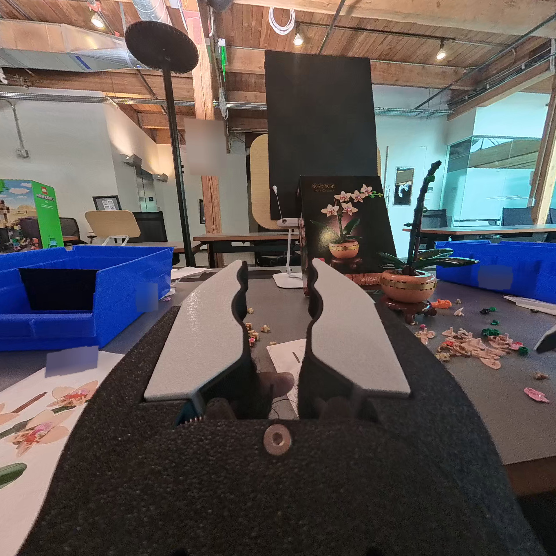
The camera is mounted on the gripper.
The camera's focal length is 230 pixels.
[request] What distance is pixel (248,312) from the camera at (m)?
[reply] 0.41 meters
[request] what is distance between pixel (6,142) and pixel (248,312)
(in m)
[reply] 6.12 meters
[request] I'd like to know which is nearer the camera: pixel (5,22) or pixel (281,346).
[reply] pixel (281,346)
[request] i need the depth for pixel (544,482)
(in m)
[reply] 0.15 meters
